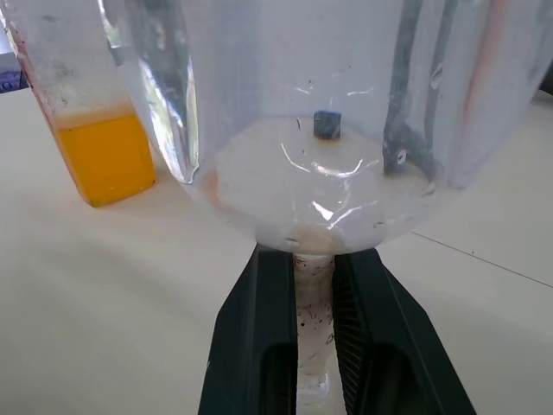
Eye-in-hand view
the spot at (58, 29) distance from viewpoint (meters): 0.19
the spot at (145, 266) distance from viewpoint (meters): 0.19
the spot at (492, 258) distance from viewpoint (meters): 0.18
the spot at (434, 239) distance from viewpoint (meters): 0.20
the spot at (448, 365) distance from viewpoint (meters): 0.06
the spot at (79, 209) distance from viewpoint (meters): 0.24
